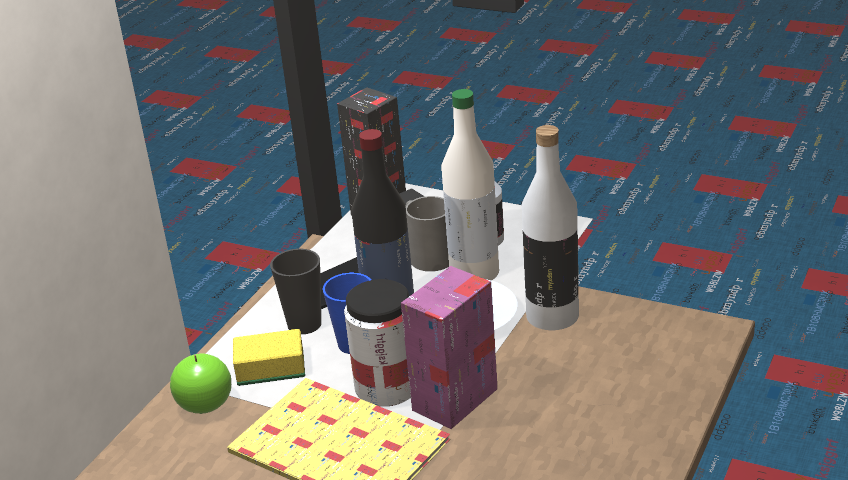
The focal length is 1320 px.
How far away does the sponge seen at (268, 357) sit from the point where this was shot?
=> 1.81 meters.
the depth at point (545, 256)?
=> It's 1.82 meters away.
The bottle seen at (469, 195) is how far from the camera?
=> It's roughly 1.91 meters from the lens.
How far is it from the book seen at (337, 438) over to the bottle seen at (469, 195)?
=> Best guess: 0.42 meters.
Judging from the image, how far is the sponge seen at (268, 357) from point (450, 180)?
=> I'd say 0.36 meters.
